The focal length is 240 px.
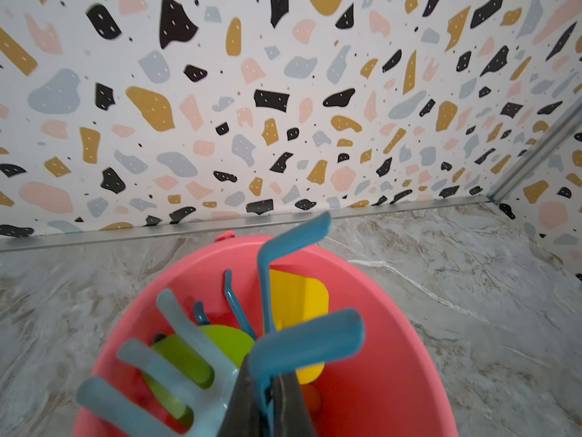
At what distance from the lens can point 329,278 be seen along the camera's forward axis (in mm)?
212

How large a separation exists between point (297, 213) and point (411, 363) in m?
0.35

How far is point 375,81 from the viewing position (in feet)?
1.26

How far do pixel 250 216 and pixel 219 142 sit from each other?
6.22 inches

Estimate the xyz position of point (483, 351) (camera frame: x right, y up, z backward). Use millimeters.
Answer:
(284, -186, -386)

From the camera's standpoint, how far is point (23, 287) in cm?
29.2

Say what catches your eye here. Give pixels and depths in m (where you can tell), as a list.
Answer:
- pink bucket (378, 363): 0.201 m
- speckled back wall (188, 113): 0.320 m
- dark-blue rake (306, 340)

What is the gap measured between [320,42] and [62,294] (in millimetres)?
458

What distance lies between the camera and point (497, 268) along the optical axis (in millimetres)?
513

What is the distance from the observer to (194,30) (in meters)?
0.27

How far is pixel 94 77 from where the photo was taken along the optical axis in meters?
0.26

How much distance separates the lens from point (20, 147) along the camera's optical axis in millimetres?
275

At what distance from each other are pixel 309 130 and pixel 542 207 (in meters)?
0.63

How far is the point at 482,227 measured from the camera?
59.1 centimetres

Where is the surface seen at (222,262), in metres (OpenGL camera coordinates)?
(-0.057, -0.034, -0.194)

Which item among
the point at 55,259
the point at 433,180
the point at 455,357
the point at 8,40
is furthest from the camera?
the point at 433,180

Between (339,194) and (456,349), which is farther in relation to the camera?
(339,194)
